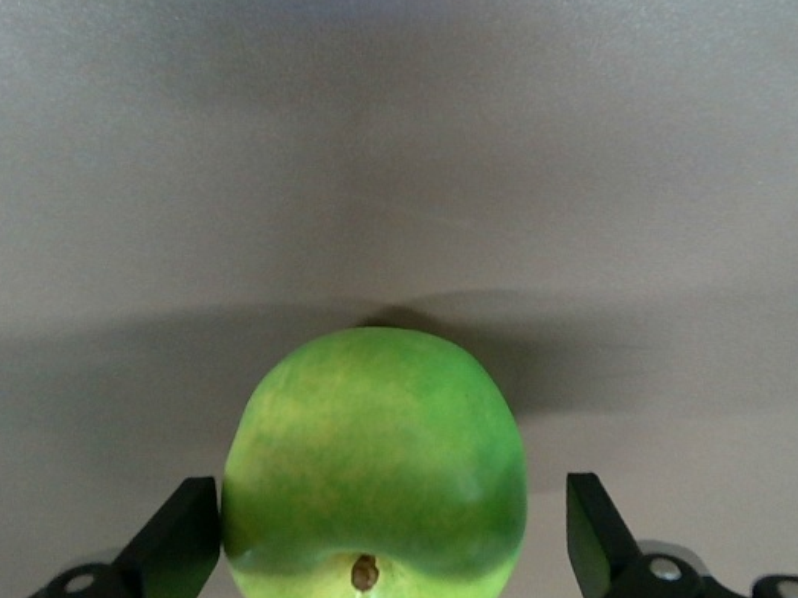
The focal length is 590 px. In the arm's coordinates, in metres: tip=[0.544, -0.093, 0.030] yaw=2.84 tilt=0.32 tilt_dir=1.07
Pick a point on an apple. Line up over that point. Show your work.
Apple: pixel (376, 475)
Spot straight below the gripper: (393, 485)
Error right in the image ~ 0.000 m
Error up in the image ~ 0.030 m
Image right, in the arm's axes = (cos(yaw), sin(yaw)) = (cos(2.84), sin(2.84)) = (-0.955, 0.297)
Image up, in the arm's axes = (-sin(yaw), cos(yaw)) = (-0.297, -0.955)
Move = error right * image right + error up * image up = 0.000 * (-0.955, 0.297) + 0.030 * (-0.297, -0.955) = (-0.009, -0.029) m
Target = tip + move = (0.544, -0.093) + (-0.009, -0.029) = (0.535, -0.122) m
Distance to move = sqrt((-0.009)**2 + (-0.029)**2) = 0.030 m
Already lined up (within 0.02 m)? 0.030 >= 0.02, so no
